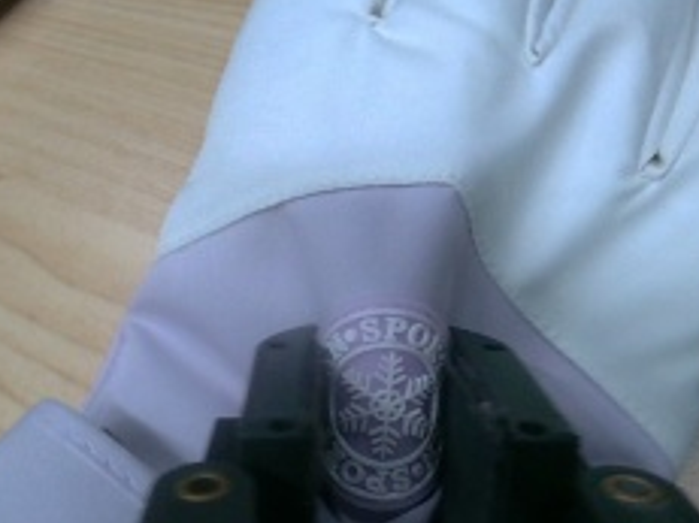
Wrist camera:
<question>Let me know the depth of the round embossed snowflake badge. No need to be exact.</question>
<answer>roughly 9 cm</answer>
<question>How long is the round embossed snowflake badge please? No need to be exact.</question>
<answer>roughly 3 cm</answer>
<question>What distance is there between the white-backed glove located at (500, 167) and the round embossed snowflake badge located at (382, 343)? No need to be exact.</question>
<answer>roughly 3 cm</answer>
